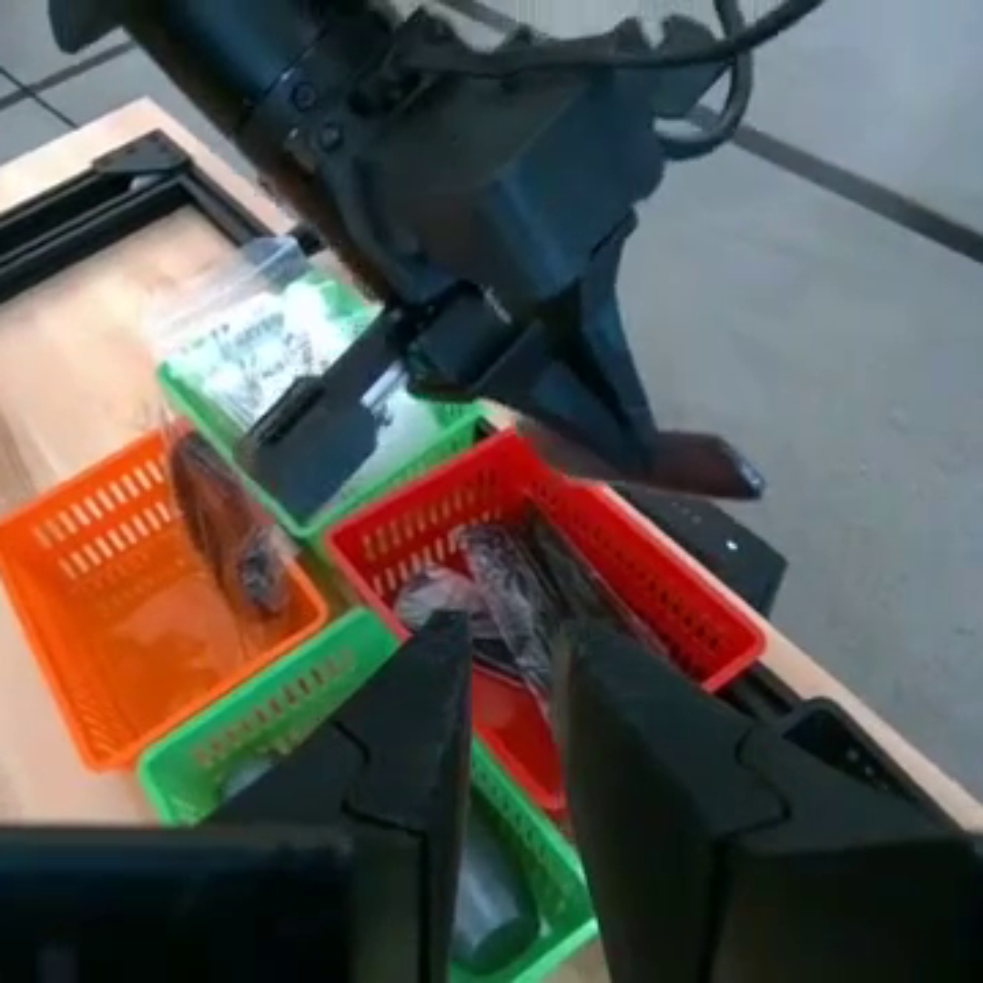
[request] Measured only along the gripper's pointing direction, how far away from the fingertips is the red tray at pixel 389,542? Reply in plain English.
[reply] Approximately 27.3 centimetres.
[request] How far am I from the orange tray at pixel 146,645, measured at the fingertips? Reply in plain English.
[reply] 36.4 centimetres.
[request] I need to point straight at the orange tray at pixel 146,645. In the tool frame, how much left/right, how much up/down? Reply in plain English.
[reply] The gripper should go 15.1 centimetres to the left and 16.7 centimetres down.
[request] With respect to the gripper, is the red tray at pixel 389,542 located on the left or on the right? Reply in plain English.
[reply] My answer: left.
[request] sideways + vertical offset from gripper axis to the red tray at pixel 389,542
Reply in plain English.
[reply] In the end effector's frame, pointing the fingers straight at the red tray at pixel 389,542 calls for a shift of 2.9 centimetres to the left and 10.6 centimetres down.
